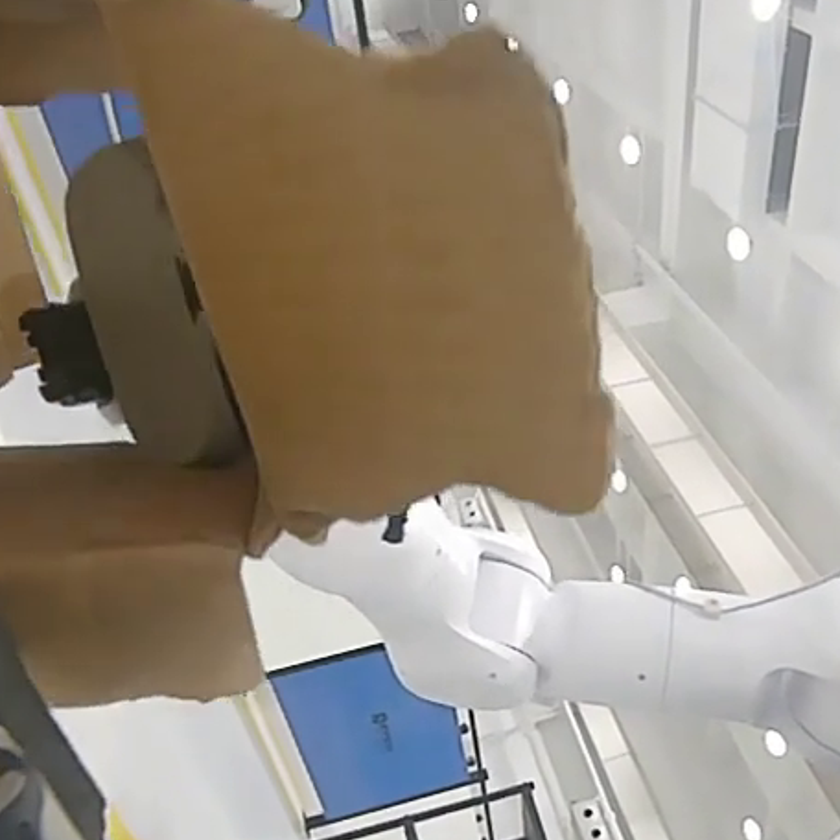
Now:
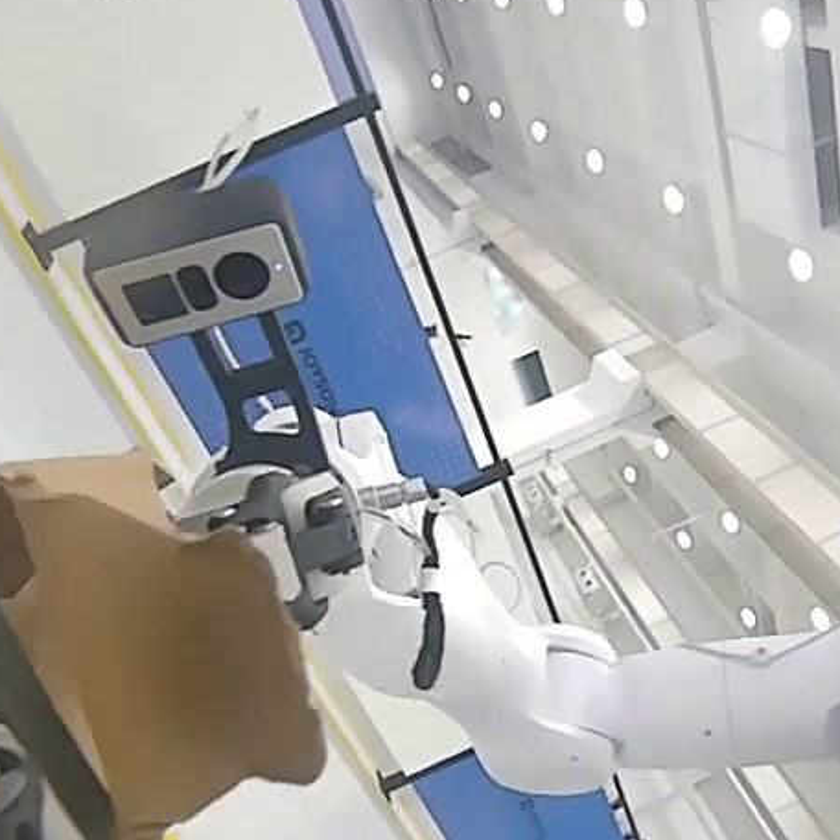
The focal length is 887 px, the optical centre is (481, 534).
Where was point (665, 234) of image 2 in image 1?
[615, 183]
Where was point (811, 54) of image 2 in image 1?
[793, 35]
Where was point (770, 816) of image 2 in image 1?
[600, 763]
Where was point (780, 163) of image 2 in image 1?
[740, 137]
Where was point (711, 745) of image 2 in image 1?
[643, 689]
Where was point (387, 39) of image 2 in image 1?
out of view
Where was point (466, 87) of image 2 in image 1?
out of view
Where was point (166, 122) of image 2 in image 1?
out of view
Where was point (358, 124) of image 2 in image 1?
out of view
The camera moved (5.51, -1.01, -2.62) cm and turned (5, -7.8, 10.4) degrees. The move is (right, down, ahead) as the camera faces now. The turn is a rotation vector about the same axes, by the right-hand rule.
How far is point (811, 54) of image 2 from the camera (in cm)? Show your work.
Same point in image 1: (793, 35)
Lens distortion: too large to triangulate
Depth by eye ~ 494.3 cm
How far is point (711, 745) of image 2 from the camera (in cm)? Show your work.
Same point in image 1: (643, 689)
Lens distortion: small
Corrected for the turn = (643, 689) rotated by (-5, 7.8, -10.4) degrees = (810, 732)
Disparity in x = 810 - 711 = 99 px
Pixels from centre = 810 - 481 = 329 px
Depth = (focal length * move right - pixels from centre * move ahead) / disparity = (887 * 5.51 - 329 * (-2.62)) / 99 = (4887.37 - (-861.98)) / 99 = 5749.35 / 99 = 58.1 cm
